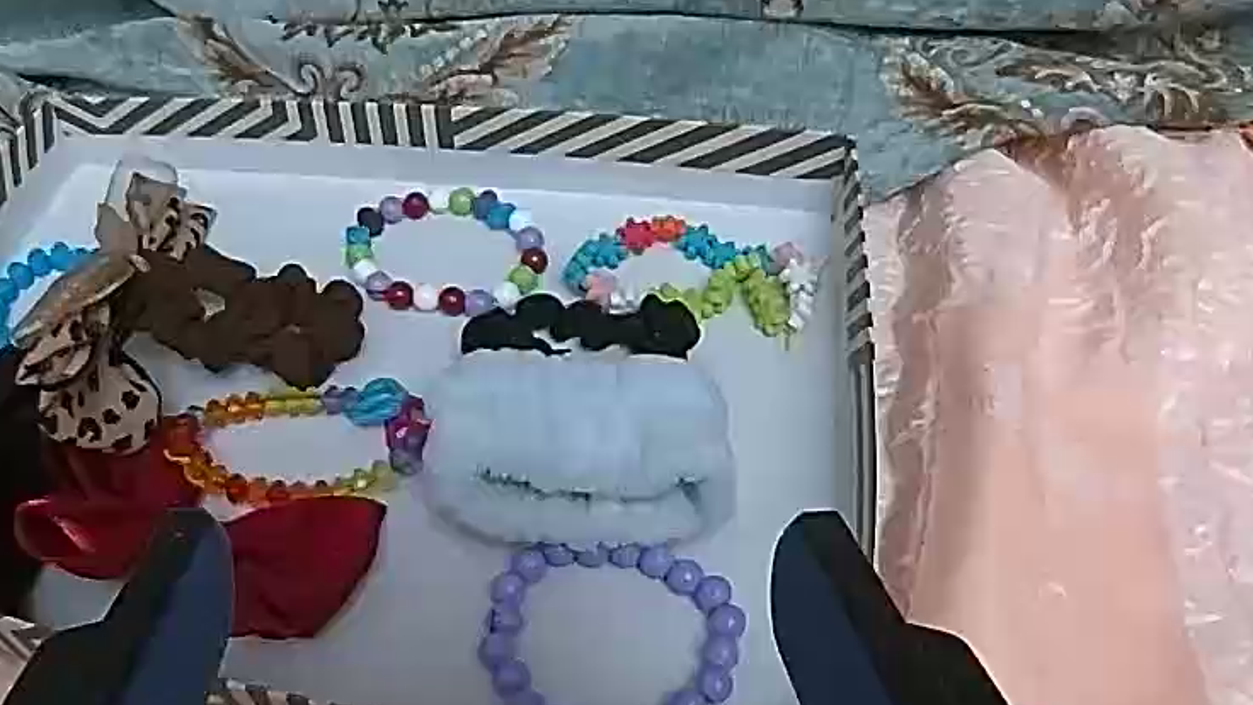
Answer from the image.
If the red bow at (302, 559) were nudged slightly leftward in the image, would it get farther sideways from the white fluffy scrunchie at (584, 452)? yes
Suppose the wrist-camera picture is spun 180 degrees. Of the red bow at (302, 559) or the white fluffy scrunchie at (584, 452), which ends up closer to the image's top? the red bow
If a vertical line is drawn on the image halfway between the red bow at (302, 559) and the white fluffy scrunchie at (584, 452), is the white fluffy scrunchie at (584, 452) to its left or right? right
